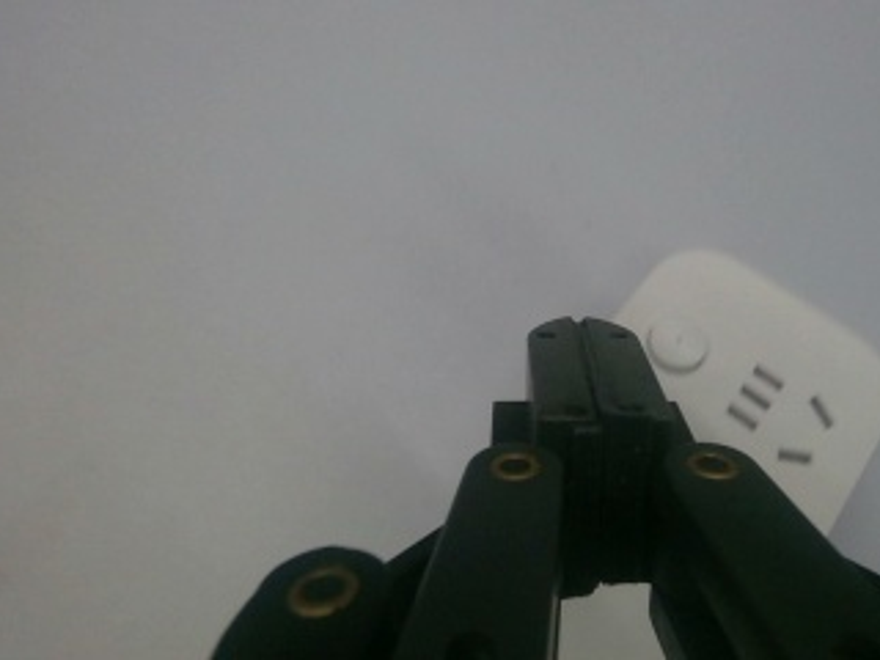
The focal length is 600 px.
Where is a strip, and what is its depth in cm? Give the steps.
Pixel: (787, 413)
Edge pixels: (642, 284), (870, 456)
Span in the image = sqrt((870 - 642)**2 + (456 - 284)**2) = 286 px
True span ~ 6.5 cm
Depth = focal length * true span / span in the image = 600 * 6.5 / 286 = 13.6 cm
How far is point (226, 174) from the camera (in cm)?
20.3
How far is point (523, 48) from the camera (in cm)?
23.3
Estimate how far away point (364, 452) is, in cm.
16.5
